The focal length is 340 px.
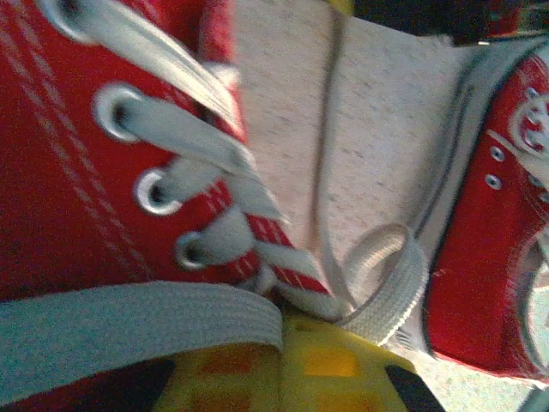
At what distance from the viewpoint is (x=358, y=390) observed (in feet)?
0.189

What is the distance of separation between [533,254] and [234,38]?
183 mm

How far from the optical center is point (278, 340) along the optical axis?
7.1 cm

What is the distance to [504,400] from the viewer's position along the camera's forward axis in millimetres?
309

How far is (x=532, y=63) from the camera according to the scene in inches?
8.61

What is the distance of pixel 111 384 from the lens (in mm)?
61

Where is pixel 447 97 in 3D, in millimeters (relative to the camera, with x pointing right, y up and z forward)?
(121, 76, 232)

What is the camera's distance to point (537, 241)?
0.577 feet

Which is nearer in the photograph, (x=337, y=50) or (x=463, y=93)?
(x=337, y=50)

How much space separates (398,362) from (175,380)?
0.137 feet

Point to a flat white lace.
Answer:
(129,330)

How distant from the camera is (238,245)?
7.8 centimetres

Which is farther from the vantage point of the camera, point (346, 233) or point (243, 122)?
point (346, 233)

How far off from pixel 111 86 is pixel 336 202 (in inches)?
4.99

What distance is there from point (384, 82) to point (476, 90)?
0.271 ft

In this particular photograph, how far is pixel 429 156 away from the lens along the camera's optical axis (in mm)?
220

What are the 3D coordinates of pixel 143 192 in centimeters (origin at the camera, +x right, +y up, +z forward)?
(-2.6, 0.3, 6.7)

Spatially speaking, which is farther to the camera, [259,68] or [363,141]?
[363,141]
